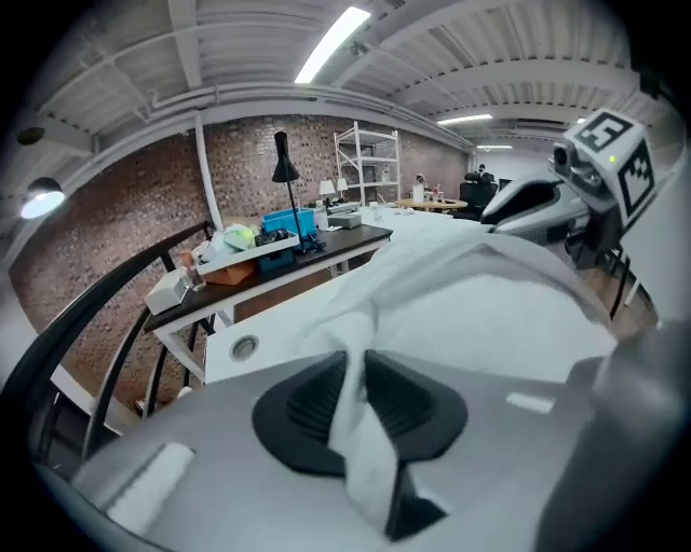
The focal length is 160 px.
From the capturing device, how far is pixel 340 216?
102.6cm

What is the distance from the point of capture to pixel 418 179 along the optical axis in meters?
1.832

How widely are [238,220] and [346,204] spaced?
1809mm

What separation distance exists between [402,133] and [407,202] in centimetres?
263.6

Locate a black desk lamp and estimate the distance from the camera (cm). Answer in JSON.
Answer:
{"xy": [285, 173], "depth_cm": 58.5}

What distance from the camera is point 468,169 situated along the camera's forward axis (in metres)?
5.257

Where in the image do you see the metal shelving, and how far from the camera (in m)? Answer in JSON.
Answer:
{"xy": [368, 161], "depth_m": 2.429}

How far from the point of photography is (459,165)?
15.686 feet

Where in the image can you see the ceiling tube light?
[336, 44]

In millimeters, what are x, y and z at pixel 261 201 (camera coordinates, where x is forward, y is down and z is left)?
(2219, -1091, 1362)

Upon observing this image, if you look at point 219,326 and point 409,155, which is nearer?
point 219,326

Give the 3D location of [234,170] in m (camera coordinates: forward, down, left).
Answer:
(1.846, -1.463, 1.669)

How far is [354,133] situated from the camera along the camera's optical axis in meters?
2.006

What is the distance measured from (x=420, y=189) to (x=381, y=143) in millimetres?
2027

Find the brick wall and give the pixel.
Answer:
(130, 216)

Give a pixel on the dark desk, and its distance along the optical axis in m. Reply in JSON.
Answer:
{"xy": [324, 250], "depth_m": 0.712}

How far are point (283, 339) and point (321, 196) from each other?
2.864m

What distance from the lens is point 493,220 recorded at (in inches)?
5.72

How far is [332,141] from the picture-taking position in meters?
2.439

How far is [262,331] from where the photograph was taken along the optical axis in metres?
0.310

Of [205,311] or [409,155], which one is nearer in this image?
[205,311]
